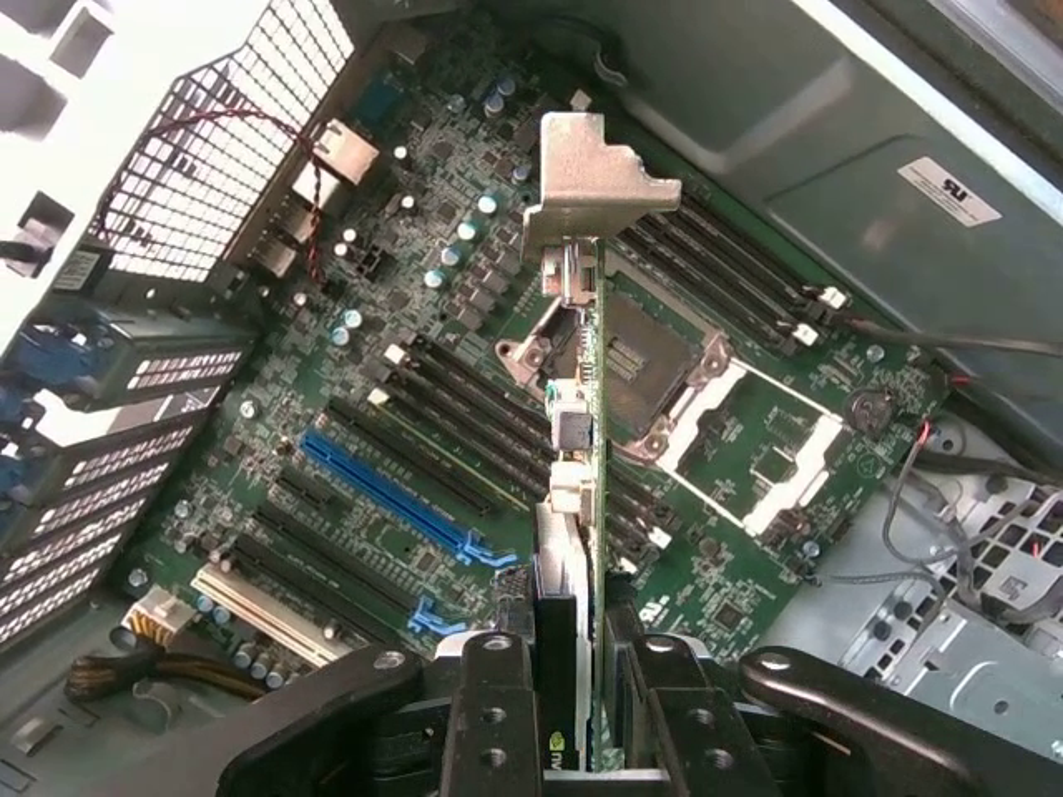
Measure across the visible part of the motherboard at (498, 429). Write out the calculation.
Real size ≈ 29.3 cm
Endpoints: (269, 280), (778, 612)
Apparent size = sqrt((778 - 269)^2 + (612 - 280)^2) = 608 px
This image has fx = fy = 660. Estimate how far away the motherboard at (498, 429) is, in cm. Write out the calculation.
Distance = focal length * real size / apparent size = 660 * 29.3 / 608 = 31.8 cm
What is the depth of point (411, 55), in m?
0.27
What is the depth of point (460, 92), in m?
0.29
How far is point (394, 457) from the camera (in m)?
0.31
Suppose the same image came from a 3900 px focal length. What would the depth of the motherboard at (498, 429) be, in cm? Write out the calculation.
Distance = focal length * real size / apparent size = 3900 * 29.3 / 608 = 187.9 cm
